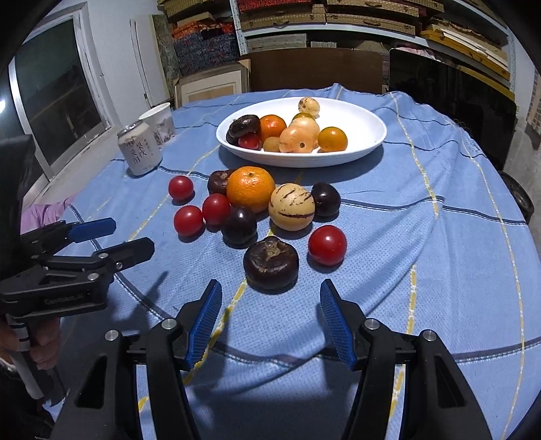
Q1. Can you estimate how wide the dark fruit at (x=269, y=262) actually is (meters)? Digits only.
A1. 0.039

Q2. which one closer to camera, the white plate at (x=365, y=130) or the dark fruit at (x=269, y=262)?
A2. dark fruit

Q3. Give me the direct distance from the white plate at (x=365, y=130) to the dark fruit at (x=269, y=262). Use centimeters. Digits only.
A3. 26.9

